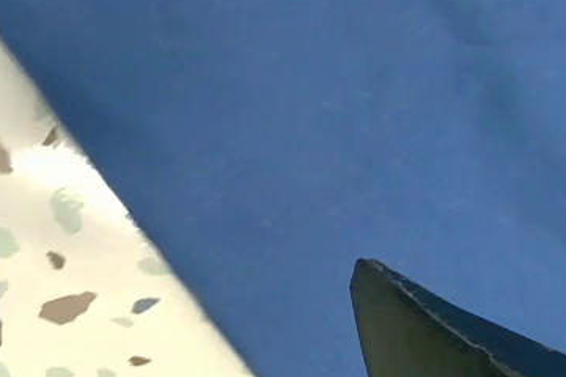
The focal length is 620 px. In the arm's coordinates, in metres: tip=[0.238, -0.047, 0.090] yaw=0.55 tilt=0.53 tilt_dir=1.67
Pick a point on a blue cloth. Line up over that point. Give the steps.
Blue cloth: at (338, 24)
Spot straight below the gripper: (120, 149)
Gap right in the image ≈ 0.087 m
Gap up in the image ≈ 0.044 m
Image right, in the arm's axes = (cos(yaw), sin(yaw)) = (cos(0.55), sin(0.55)) = (0.853, 0.523)
Image up, in the arm's axes = (-sin(yaw), cos(yaw)) = (-0.523, 0.853)
Move = gap right × image right + gap up × image up = 0.087 × (0.853, 0.523) + 0.044 × (-0.523, 0.853) = (0.051, 0.083) m
New position = tip + move = (0.238, -0.047) + (0.051, 0.083) = (0.289, 0.036) m
Length of the move = √(0.051² + 0.083²) = 0.097 m
Lined up to begin with (within 0.02 m)? 0.097 ≥ 0.02, so no
